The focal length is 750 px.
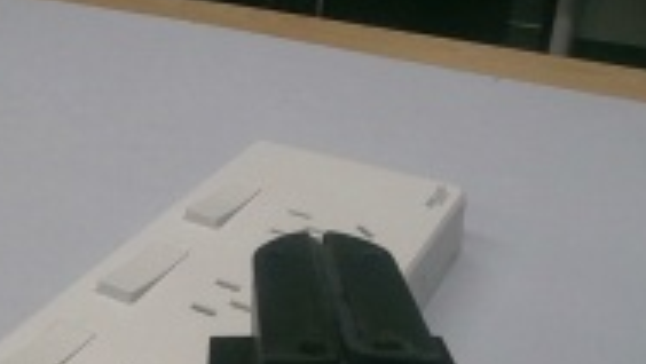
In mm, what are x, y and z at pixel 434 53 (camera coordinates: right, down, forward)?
(70, -83, 506)

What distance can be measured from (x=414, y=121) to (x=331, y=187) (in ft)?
0.388

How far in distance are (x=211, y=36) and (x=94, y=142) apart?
0.159m

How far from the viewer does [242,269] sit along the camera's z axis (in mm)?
227

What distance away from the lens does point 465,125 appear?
0.377 meters

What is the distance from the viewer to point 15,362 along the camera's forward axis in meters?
0.183

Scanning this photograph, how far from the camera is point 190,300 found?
21.2cm

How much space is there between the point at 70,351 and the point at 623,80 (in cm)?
38.6

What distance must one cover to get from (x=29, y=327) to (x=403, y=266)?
0.112 metres

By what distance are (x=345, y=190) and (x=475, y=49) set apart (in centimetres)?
27.5

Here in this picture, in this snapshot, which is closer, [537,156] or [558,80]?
[537,156]

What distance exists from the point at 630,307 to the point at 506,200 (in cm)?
7.2

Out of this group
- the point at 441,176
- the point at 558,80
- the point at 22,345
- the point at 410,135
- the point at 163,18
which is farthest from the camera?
the point at 163,18

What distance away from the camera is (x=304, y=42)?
47.5 cm

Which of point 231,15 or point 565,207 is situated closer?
point 565,207

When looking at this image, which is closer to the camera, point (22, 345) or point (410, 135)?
point (22, 345)

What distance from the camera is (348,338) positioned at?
8.0 cm

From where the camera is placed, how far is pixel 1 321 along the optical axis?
9.27 inches

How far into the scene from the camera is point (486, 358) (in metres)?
0.233

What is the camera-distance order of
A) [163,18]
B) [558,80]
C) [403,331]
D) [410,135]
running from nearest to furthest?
[403,331] < [410,135] < [558,80] < [163,18]

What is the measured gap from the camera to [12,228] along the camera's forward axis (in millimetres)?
285

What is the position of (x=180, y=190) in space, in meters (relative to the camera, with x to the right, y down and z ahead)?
(-0.061, 0.004, 0.314)

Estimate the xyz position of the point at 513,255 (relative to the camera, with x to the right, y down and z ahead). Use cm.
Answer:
(6.9, 2.8, 28.1)
